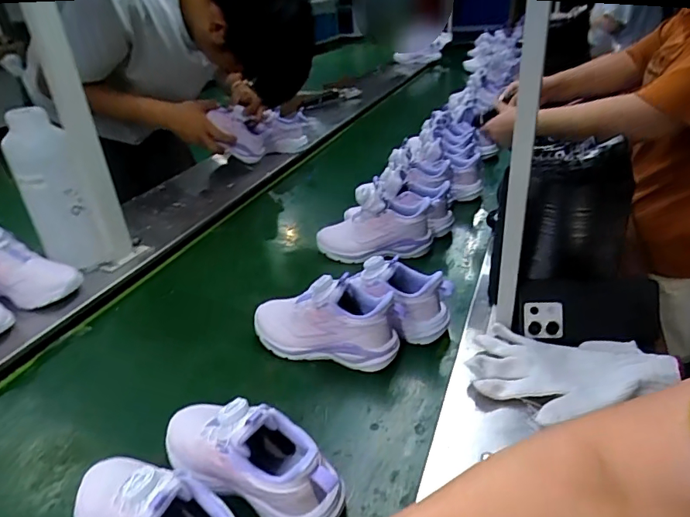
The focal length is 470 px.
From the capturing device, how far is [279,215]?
1.09m

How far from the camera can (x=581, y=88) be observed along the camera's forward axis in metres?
1.03

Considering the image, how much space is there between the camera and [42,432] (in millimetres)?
561

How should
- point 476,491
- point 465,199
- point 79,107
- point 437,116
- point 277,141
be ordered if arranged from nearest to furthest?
point 476,491, point 79,107, point 465,199, point 437,116, point 277,141

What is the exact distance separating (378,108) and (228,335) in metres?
1.33

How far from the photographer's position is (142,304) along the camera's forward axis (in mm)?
763

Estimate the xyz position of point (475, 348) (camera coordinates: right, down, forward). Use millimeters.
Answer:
(162, 112, 584)

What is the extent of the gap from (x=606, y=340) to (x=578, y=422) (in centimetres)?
28.1

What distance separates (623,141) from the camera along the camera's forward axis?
0.55 m

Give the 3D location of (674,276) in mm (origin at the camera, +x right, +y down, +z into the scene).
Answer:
(619, 34, 880)

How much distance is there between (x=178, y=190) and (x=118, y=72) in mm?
283

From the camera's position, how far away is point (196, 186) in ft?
3.70

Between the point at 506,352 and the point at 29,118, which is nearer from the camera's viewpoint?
the point at 506,352

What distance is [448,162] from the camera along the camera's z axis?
971 mm

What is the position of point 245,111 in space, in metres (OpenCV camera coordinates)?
(-0.246, -0.363, 1.171)

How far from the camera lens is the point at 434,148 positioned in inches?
39.80

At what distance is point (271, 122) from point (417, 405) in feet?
3.43

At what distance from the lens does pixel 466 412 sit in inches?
20.06

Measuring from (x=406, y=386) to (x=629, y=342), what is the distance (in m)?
0.27

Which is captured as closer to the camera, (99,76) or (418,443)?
(418,443)

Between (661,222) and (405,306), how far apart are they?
56.4cm

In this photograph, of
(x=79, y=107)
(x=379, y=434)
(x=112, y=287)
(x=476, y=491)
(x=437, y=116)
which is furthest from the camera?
(x=437, y=116)

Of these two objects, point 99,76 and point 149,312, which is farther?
point 99,76
